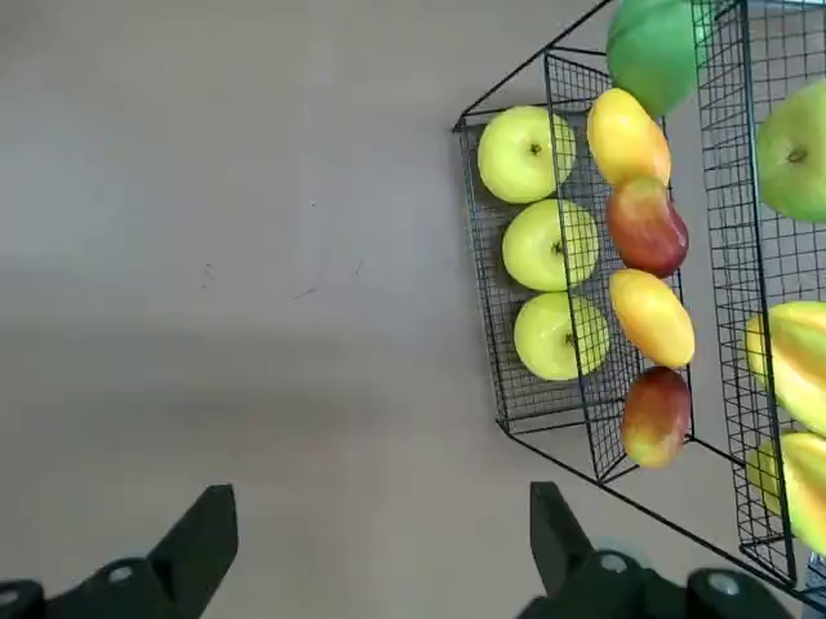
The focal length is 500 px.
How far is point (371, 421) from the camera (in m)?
0.669
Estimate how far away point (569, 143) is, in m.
0.560
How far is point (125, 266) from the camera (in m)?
0.631
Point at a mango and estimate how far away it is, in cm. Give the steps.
Pixel: (652, 316)
Edge pixels: (617, 270), (685, 364)
Size in the image = √((685 − 617)² + (364 − 270)²) = 116 px
Real size ≈ 11.4 cm
Distance = focal length × real size ÷ size in the image = 500 × 11.4 ÷ 116 = 49.1 cm
